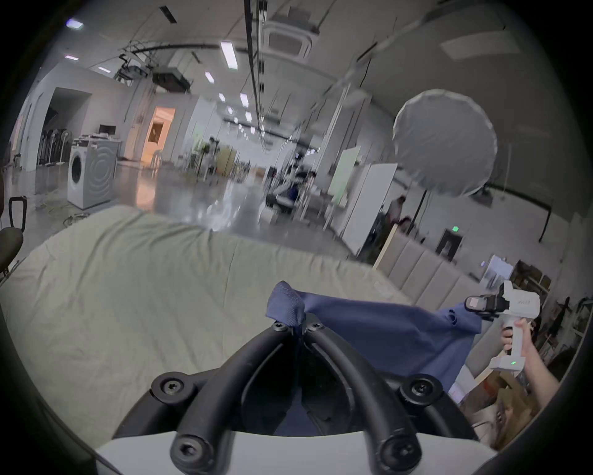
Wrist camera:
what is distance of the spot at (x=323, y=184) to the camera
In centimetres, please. About 584.1 cm from the camera.
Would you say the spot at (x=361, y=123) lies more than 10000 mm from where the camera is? no
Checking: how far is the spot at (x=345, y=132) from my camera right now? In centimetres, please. Approximately 537.5 cm.
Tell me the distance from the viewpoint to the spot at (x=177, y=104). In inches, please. That's 170.4 in.
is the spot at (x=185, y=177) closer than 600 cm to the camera yes
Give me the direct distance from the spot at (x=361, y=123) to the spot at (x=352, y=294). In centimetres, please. Roughly 659.9 cm.
